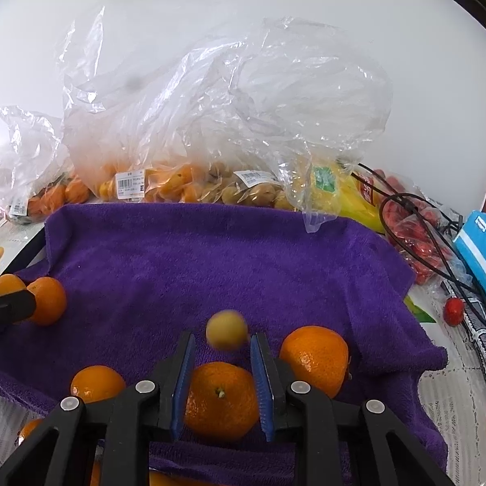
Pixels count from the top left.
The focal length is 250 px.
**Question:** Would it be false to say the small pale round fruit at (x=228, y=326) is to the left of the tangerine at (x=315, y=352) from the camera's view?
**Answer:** no

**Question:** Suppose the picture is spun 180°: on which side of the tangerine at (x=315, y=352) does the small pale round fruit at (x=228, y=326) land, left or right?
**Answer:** right

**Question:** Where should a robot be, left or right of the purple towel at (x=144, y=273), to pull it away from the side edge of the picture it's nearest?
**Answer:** right

